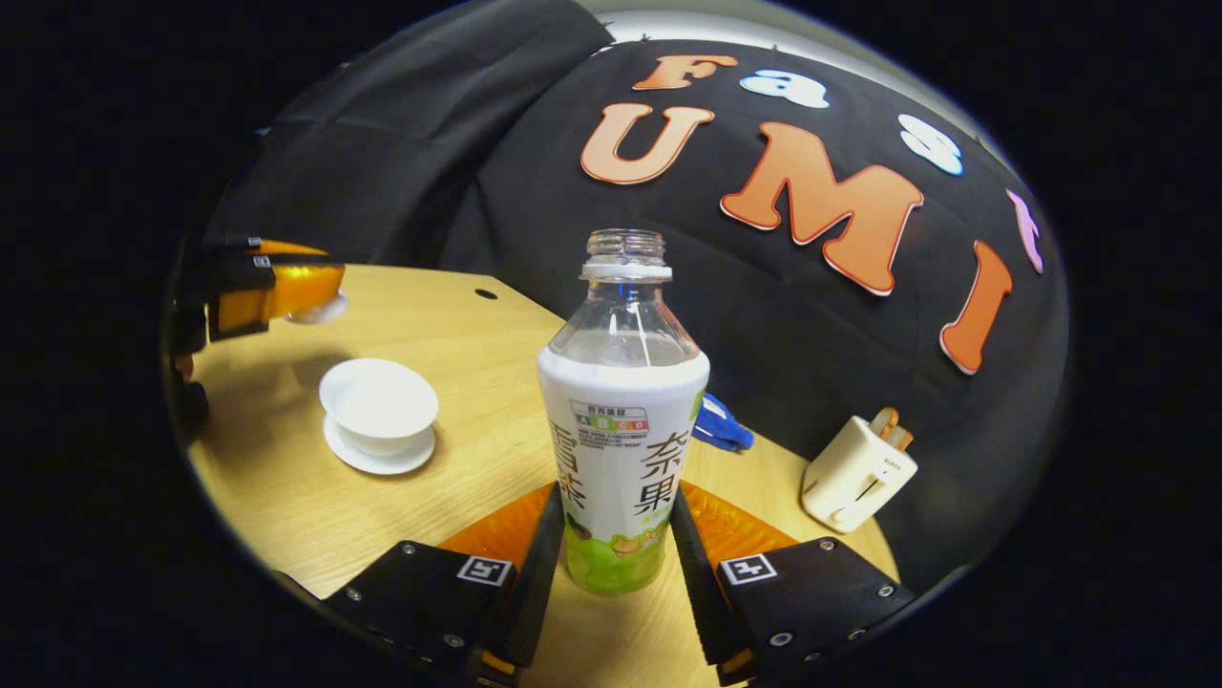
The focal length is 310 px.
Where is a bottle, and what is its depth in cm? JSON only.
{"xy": [621, 359], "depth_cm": 8.6}
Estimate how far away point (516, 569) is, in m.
0.07
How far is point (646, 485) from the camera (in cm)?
9.8
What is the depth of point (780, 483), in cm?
37.8
